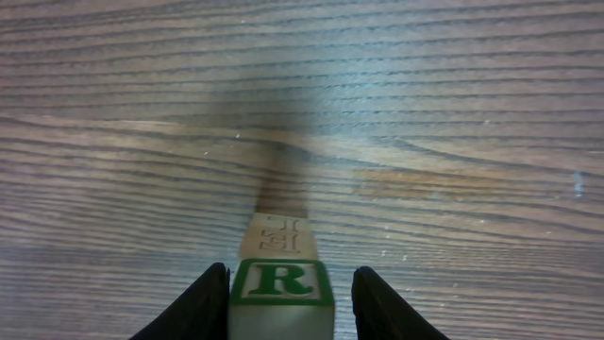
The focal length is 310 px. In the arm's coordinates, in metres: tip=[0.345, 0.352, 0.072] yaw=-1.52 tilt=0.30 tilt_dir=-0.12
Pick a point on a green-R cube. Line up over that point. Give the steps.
Green-R cube: at (280, 281)
Where the gripper would land: (298, 281)
Error right in the picture: about -0.006 m
Error up in the picture: about 0.000 m
Picture right, in the arm's axes = (cos(yaw), sin(yaw)) = (cos(-1.52), sin(-1.52)) = (0.051, -0.999)
Picture up, in the arm's axes = (-sin(yaw), cos(yaw)) = (0.999, 0.051)
Move = error right * picture right + error up * picture up = -0.006 * (0.051, -0.999) + 0.000 * (0.999, 0.051) = (0.000, 0.006) m
Goal = tip + move = (0.345, 0.352) + (0.000, 0.006) = (0.345, 0.358) m
Distance to move = sqrt(0.000^2 + 0.006^2) = 0.006 m
Lined up before the move (within 0.02 m)? 0.006 < 0.02, so yes
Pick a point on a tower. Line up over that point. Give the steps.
Tower: at (280, 235)
Where the gripper would land: (298, 281)
Error right in the picture: about -0.006 m
Error up in the picture: about 0.000 m
Picture right, in the arm's axes = (cos(yaw), sin(yaw)) = (cos(-1.52), sin(-1.52)) = (0.051, -0.999)
Picture up, in the arm's axes = (-sin(yaw), cos(yaw)) = (0.999, 0.051)
Move = error right * picture right + error up * picture up = -0.006 * (0.051, -0.999) + 0.000 * (0.999, 0.051) = (0.000, 0.006) m
Goal = tip + move = (0.345, 0.352) + (0.000, 0.006) = (0.345, 0.358) m
Distance to move = sqrt(0.000^2 + 0.006^2) = 0.006 m
Lined up before the move (within 0.02 m)? 0.006 < 0.02, so yes
